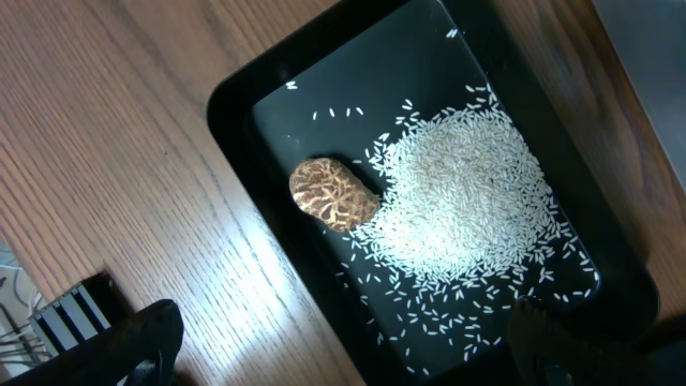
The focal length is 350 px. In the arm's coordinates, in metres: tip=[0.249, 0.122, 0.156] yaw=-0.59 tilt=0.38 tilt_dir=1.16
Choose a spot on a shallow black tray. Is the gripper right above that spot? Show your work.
Shallow black tray: pixel (382, 36)
Where the gripper would land: (358, 224)
Offset right in the image ~ 0.014 m
Offset up in the image ~ 0.131 m
Image right, in the arm's axes = (cos(yaw), sin(yaw)) = (cos(-0.59), sin(-0.59)) = (0.831, -0.556)
Image up, in the arm's axes = (-sin(yaw), cos(yaw)) = (0.556, 0.831)
Move = offset right * image right + offset up * image up = 0.014 * (0.831, -0.556) + 0.131 * (0.556, 0.831) = (0.084, 0.101) m
New position = tip + move = (0.249, 0.122) + (0.084, 0.101) = (0.333, 0.223) m
Length of the move = sqrt(0.084**2 + 0.101**2) = 0.131 m
Lined up (within 0.02 m)? 0.131 >= 0.02, so no
